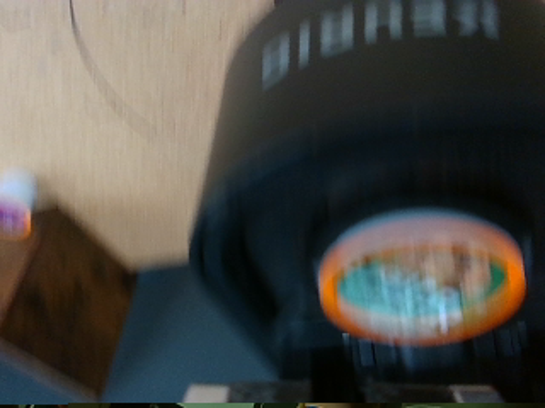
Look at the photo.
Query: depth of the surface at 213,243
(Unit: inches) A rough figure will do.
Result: 5 inches
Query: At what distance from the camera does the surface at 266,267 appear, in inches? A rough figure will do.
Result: 6 inches
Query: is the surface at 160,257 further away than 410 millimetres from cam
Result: yep
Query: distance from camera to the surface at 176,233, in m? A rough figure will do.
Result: 0.58 metres
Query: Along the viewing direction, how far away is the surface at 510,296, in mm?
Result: 137 millimetres
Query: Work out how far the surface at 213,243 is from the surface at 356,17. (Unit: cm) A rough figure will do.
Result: 6 centimetres
